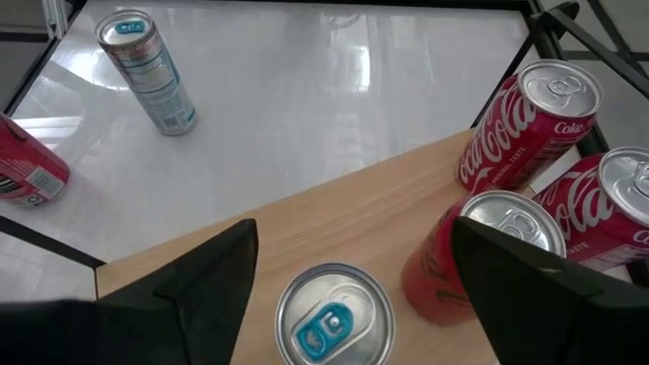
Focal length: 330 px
**Is the distance from the camera to the spot at pixel column 575, row 140 smaller than the distance from the camera to the blue can located at column 333, row 322?**
No

**is the camera less than 14 cm away from the spot at pixel column 432, row 233**
No

**How far back from the lens is the spot at pixel column 482, row 35? Answer in centimeters.**
51.0 cm

**distance from camera to the spot at pixel column 92, row 22? Answer in centimeters.**
51.8 cm

**Measure the straight-line distance from the spot at pixel column 235, row 130 to the blue can located at column 333, row 322. Answer in centimeters.**
32.3 cm

